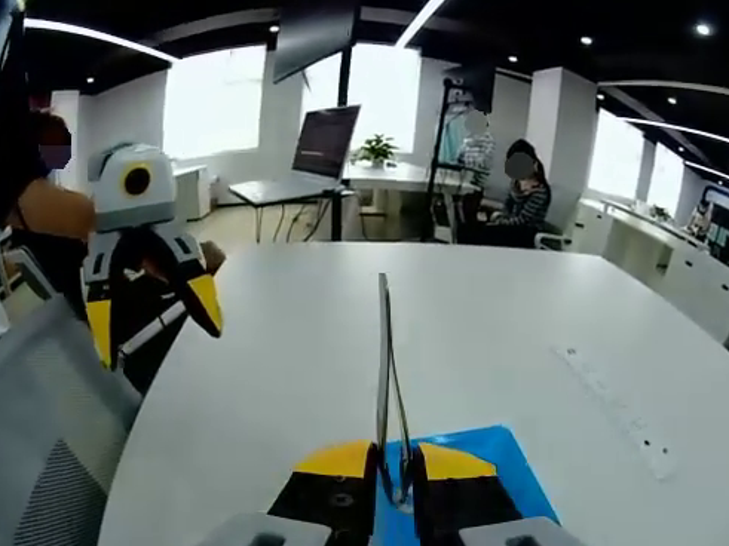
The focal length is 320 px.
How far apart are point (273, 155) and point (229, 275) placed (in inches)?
161.12

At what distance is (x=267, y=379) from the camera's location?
0.34 metres

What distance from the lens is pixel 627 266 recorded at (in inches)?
91.03

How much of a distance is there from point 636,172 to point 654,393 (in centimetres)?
615.9

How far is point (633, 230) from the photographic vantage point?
2.18 meters

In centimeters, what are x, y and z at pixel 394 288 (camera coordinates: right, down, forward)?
(5.4, 2.8, 57.1)

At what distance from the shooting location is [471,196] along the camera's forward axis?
7.550ft

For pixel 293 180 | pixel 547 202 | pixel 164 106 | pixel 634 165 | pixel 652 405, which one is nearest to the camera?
pixel 652 405

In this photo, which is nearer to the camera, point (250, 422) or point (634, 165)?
point (250, 422)

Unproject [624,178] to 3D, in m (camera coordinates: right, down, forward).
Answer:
(4.507, -1.843, 3.978)

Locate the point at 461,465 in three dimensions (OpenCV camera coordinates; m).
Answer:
(0.029, 0.060, 0.081)

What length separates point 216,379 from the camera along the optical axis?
1.089 ft

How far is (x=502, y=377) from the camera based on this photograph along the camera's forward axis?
0.35 meters

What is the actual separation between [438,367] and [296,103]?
448.9 centimetres

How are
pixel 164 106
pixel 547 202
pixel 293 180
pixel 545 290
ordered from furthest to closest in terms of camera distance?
pixel 164 106 → pixel 547 202 → pixel 293 180 → pixel 545 290

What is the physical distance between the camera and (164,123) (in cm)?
371.2

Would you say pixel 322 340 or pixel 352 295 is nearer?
pixel 322 340

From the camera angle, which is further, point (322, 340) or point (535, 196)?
point (535, 196)

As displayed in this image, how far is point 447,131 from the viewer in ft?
5.92

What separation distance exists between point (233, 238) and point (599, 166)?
541.8cm

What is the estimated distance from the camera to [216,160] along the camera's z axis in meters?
4.09

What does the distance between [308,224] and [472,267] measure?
118.74 inches

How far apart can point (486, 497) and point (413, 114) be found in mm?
4671
